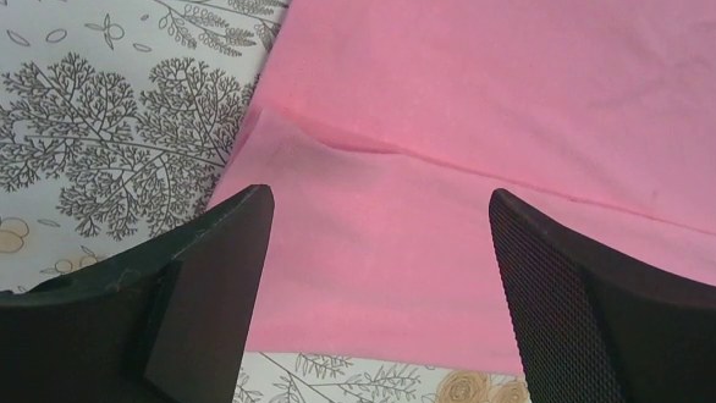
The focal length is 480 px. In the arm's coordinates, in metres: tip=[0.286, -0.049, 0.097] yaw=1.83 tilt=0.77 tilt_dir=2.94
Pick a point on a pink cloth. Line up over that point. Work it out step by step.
Pink cloth: at (544, 22)
Where the gripper would land: (308, 145)
Offset right in the picture ~ 0.129 m
Offset up in the picture ~ 0.059 m
Picture right, in the arm's axes = (cos(yaw), sin(yaw)) = (cos(1.83), sin(1.83)) = (-0.256, 0.967)
Picture up, in the arm's axes = (-sin(yaw), cos(yaw)) = (-0.967, -0.256)
Move = offset right * picture right + offset up * picture up = 0.129 * (-0.256, 0.967) + 0.059 * (-0.967, -0.256) = (-0.090, 0.110) m
Target = tip + move = (0.286, -0.049) + (-0.090, 0.110) = (0.196, 0.061) m
Distance to move = sqrt((-0.090)**2 + 0.110**2) = 0.142 m
Lined up already (within 0.02 m)? 0.142 >= 0.02, so no
